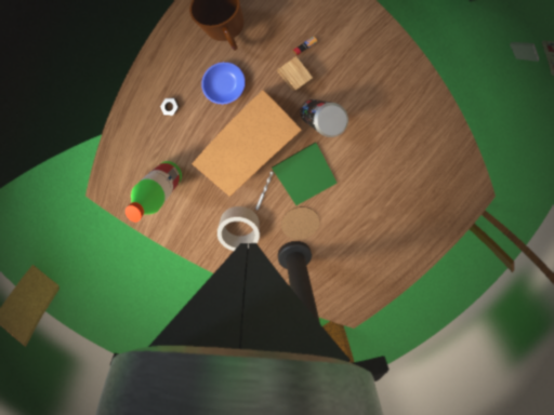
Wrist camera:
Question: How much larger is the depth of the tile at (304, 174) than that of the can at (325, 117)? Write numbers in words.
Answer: eighteen centimetres

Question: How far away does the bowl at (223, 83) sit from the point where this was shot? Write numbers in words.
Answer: thirty-eight centimetres

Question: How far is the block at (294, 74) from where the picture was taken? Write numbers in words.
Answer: thirty-four centimetres

